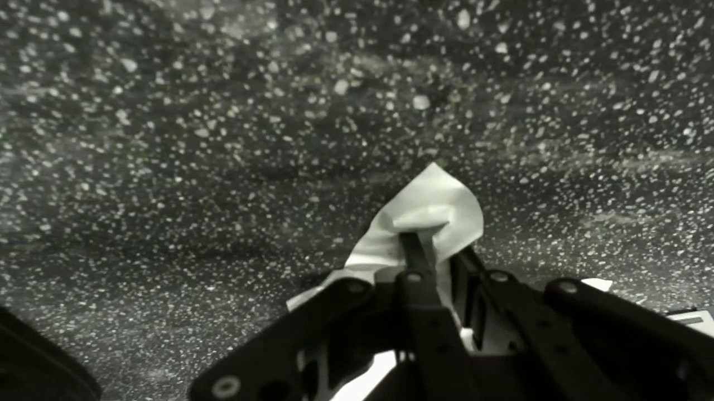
Has the crumpled paper at (432,206) got more than 19 cm of space between it and the camera? Return a boolean. False
Where along the depth axis is the spot at (63,84), counting from the camera? Reply in plain English. That's 11.3 cm.
What is the true 3D distance from the spot at (450,28) to the crumpled paper at (432,206)? Reply in plain English. Close to 6.6 cm.
